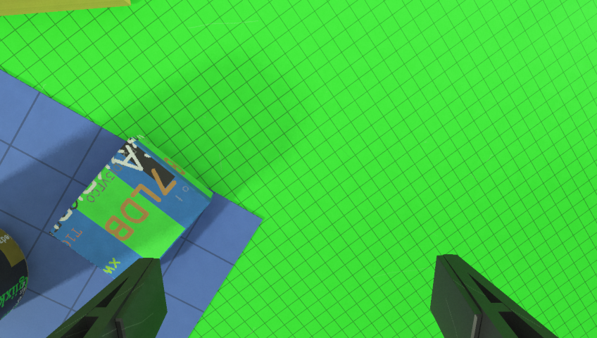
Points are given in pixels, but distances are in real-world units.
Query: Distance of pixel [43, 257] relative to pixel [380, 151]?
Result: Roughly 21.4 cm.
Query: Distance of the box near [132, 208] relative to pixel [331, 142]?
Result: Roughly 12.0 cm.
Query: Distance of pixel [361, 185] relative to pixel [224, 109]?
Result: Roughly 9.7 cm.
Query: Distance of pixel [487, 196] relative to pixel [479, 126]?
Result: Roughly 4.8 cm.
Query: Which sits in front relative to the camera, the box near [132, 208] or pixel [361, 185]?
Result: The box near [132, 208].
